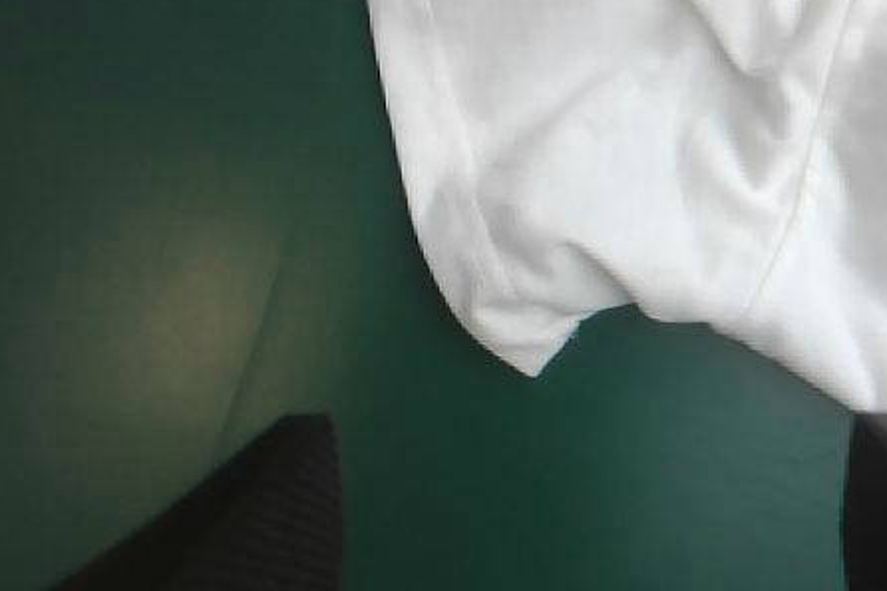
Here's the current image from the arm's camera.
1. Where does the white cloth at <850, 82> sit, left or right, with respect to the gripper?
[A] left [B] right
[B] right
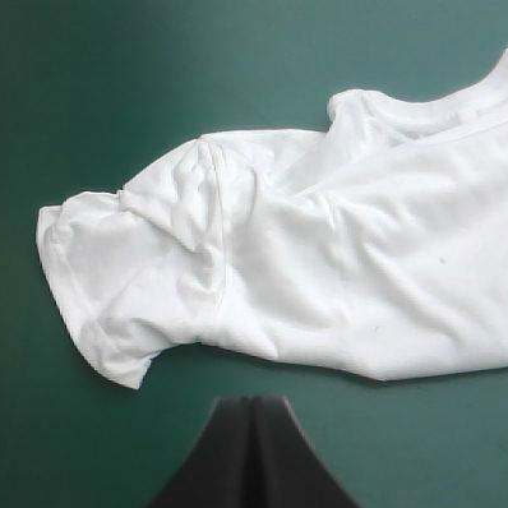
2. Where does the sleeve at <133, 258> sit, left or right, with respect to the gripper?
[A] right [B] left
[B] left
